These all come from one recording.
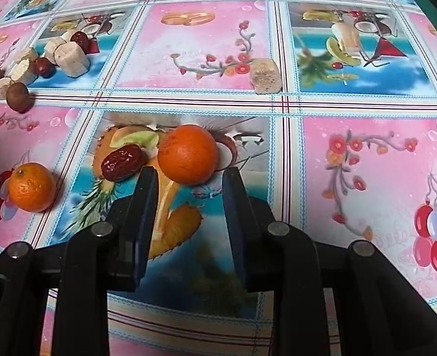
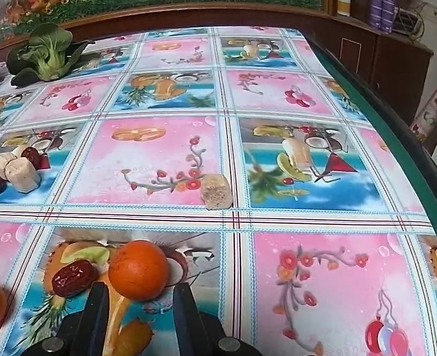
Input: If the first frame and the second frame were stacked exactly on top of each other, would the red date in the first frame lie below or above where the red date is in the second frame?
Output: Above.
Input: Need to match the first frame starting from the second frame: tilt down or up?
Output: Down.
